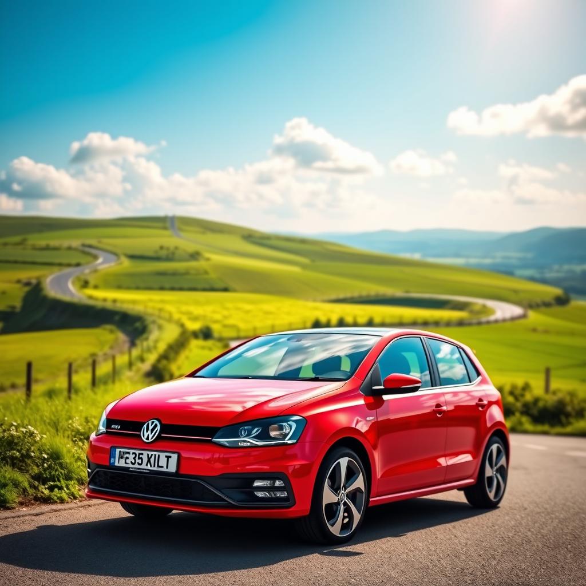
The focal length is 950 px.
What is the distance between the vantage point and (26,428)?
9.13 meters

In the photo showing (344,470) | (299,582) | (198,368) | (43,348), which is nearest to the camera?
(299,582)

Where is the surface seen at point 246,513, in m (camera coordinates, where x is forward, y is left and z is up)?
(6.52, 0.32, -1.51)

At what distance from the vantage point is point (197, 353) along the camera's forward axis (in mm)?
60781

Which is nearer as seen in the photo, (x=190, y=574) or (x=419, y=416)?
(x=190, y=574)

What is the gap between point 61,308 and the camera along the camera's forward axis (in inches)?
2473

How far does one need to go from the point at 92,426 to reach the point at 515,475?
619cm

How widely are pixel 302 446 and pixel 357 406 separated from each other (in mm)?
829

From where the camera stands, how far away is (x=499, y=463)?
385 inches

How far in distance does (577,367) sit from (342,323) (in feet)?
61.4

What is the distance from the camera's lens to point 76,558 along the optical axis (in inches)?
246

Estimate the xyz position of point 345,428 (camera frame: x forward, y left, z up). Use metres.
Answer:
(7.03, -0.39, -1.00)

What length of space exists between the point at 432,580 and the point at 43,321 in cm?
5397

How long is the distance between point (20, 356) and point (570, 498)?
39883 mm

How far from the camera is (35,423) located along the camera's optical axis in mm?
10078

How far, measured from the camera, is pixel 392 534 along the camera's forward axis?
7820 millimetres

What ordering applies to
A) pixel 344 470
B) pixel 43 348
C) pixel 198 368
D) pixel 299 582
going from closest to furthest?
pixel 299 582, pixel 344 470, pixel 198 368, pixel 43 348

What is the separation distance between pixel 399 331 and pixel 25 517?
11.7 ft

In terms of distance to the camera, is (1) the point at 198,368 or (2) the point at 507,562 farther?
(1) the point at 198,368

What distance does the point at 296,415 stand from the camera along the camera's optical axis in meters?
6.69

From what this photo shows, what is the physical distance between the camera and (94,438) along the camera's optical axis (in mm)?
7148

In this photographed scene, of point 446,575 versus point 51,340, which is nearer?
point 446,575

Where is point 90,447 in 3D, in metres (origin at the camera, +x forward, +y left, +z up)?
(7.13, 1.52, -1.16)
